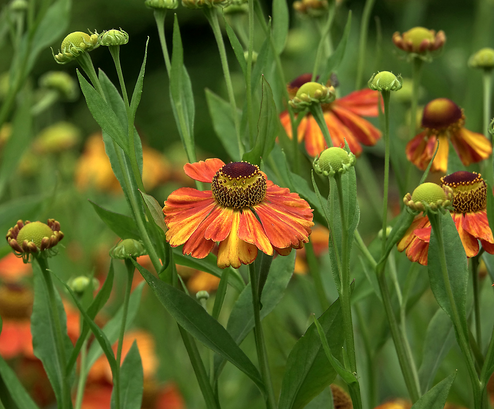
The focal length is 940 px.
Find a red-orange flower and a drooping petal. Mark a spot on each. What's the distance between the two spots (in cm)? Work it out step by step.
Red-orange flower: pixel (235, 214), depth ≈ 32.0 cm
Drooping petal: pixel (186, 213), depth ≈ 31.6 cm
Gap in the image plane ≈ 1.7 cm
Depth gap = 32.0 − 31.6 = 0.4 cm
Distance = √(gap in the image plane² + depth gap²) = √(1.7² + 0.4²) = 1.7 cm
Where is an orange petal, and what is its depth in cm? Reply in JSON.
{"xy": [235, 248], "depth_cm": 29.9}
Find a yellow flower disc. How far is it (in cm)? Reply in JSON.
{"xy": [34, 232], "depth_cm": 32.5}
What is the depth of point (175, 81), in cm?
34.7
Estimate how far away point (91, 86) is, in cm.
30.7
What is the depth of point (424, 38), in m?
0.410
